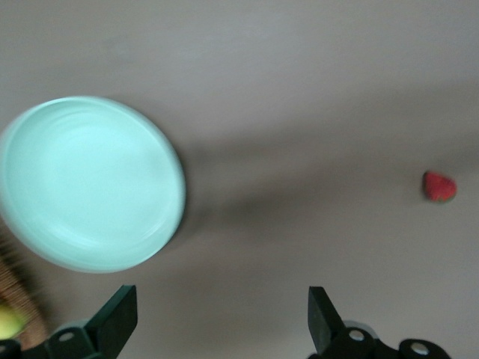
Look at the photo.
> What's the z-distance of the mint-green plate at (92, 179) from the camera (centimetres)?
33.2
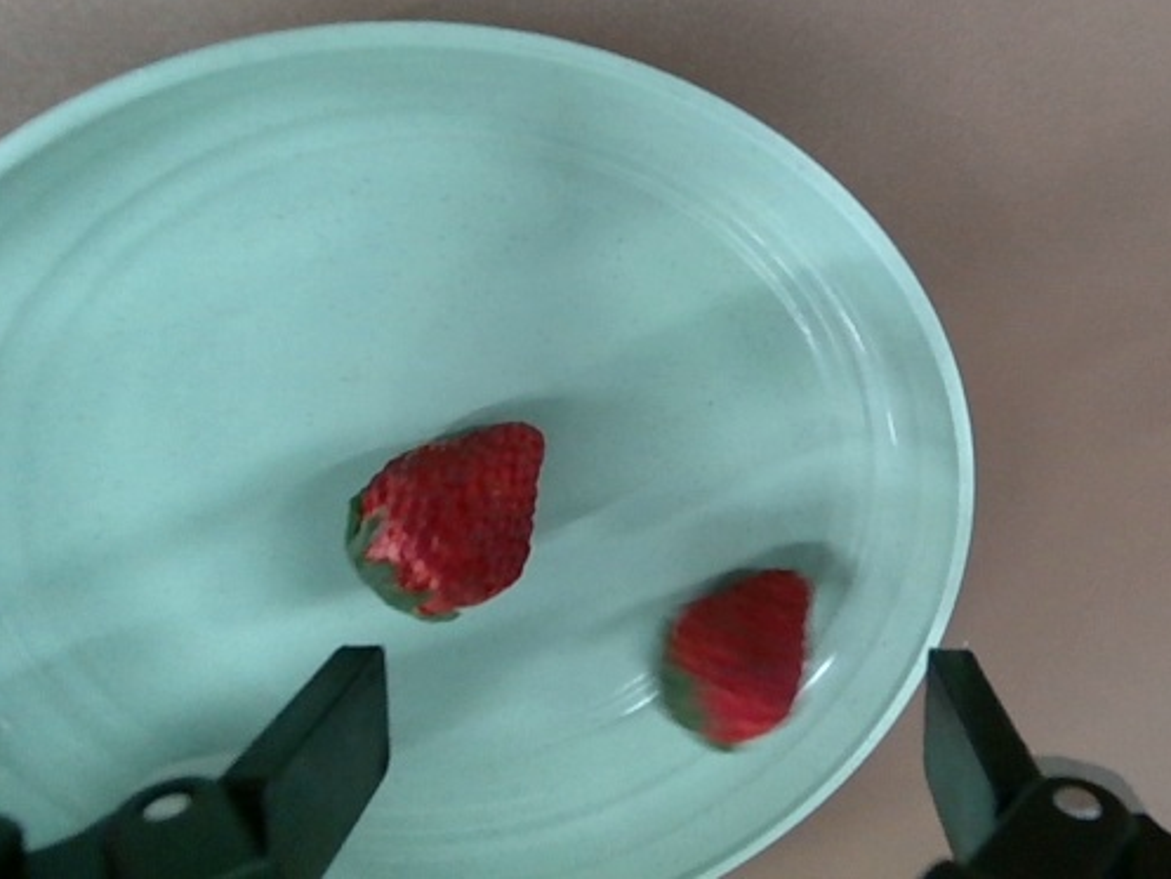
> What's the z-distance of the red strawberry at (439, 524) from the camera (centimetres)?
15.9
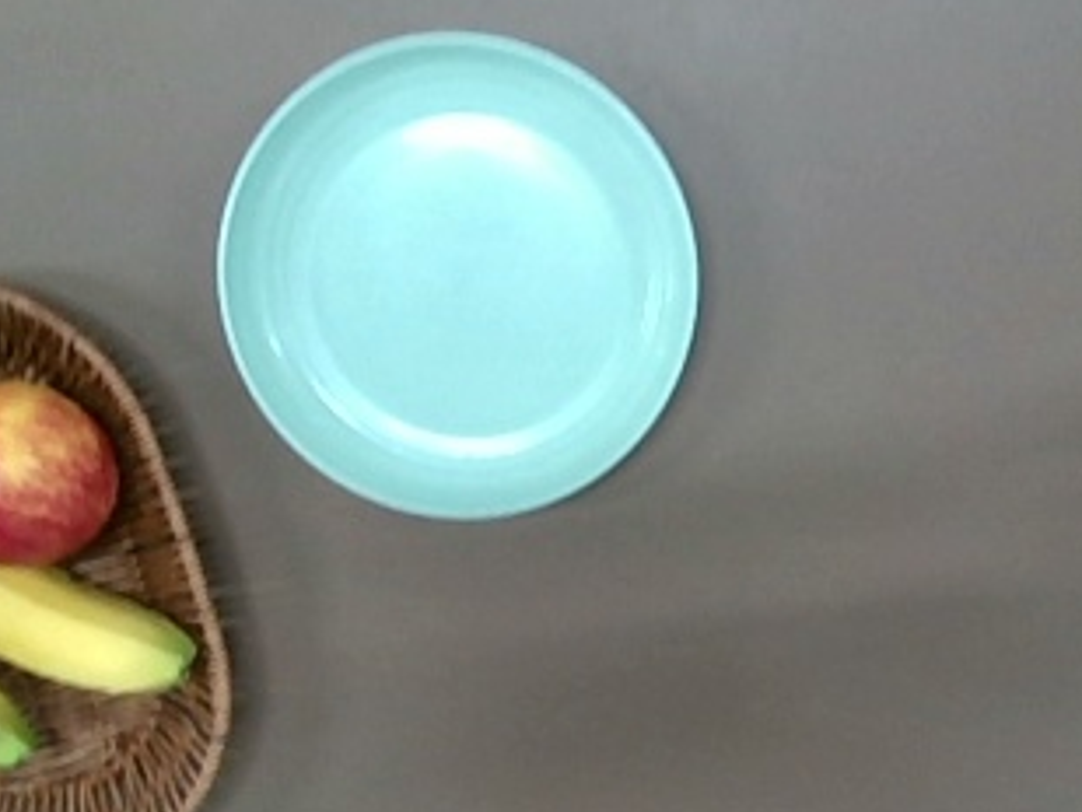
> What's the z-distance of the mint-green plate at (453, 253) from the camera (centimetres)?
57.2
